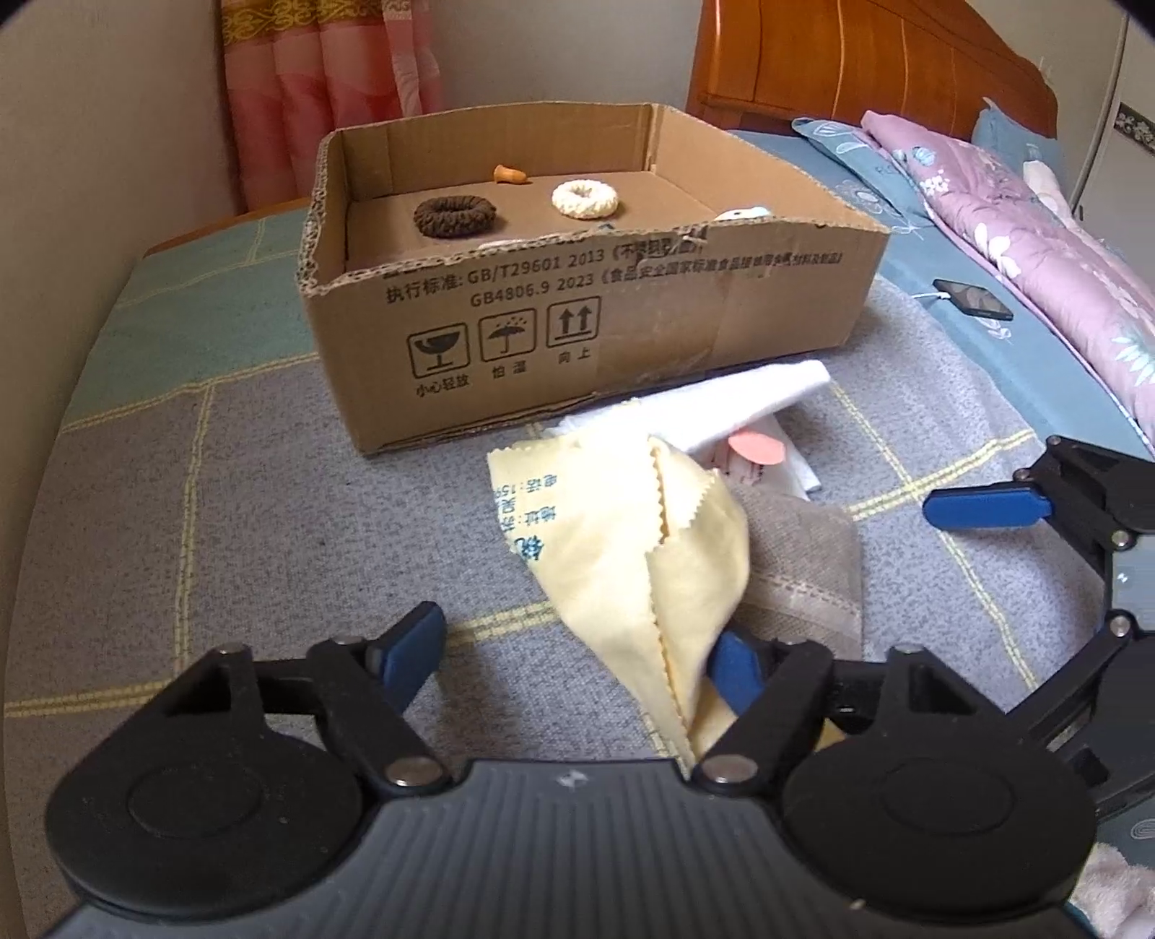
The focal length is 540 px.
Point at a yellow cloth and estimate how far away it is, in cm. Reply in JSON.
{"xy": [635, 542], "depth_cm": 13.5}
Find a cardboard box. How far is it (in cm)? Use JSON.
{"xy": [434, 337], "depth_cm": 16.7}
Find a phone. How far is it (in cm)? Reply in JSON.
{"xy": [976, 301], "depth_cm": 58.3}
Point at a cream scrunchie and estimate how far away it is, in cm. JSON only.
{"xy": [579, 197], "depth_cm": 29.8}
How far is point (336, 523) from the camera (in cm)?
18.0
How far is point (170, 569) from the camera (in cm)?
16.0
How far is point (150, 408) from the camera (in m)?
0.21
